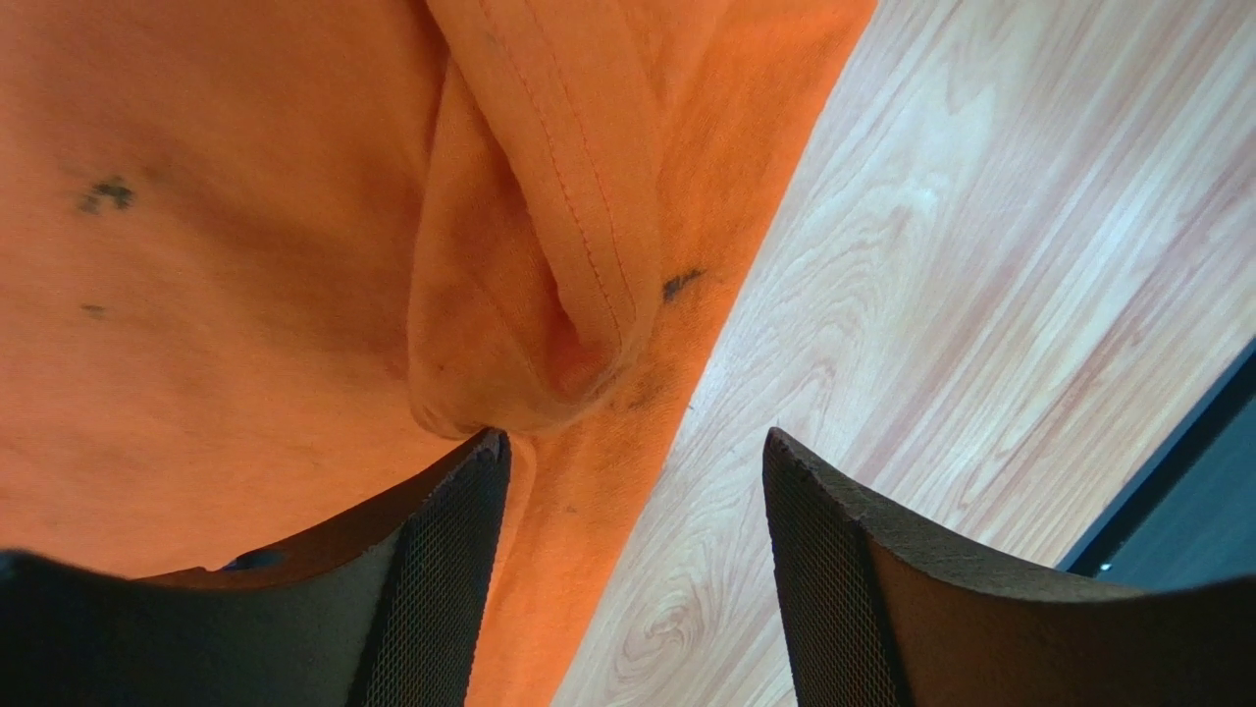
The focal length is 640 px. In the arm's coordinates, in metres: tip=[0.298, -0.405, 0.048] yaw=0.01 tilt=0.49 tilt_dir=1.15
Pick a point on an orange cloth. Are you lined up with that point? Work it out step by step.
Orange cloth: at (377, 212)
Spot straight below the gripper: (615, 396)
Offset right in the picture: about -0.052 m
Offset up in the picture: about 0.051 m
Picture right, in the arm's axes = (cos(yaw), sin(yaw)) = (cos(0.01), sin(0.01)) = (1.000, 0.010)
Picture up, in the arm's axes = (-sin(yaw), cos(yaw)) = (-0.010, 1.000)
Move = offset right * picture right + offset up * picture up = -0.052 * (1.000, 0.010) + 0.051 * (-0.010, 1.000) = (-0.053, 0.050) m
Goal = tip + move = (0.298, -0.405) + (-0.053, 0.050) = (0.245, -0.355) m
Distance to move = sqrt((-0.053)^2 + 0.050^2) = 0.073 m
Lined up (within 0.02 m)? 0.073 >= 0.02, so no
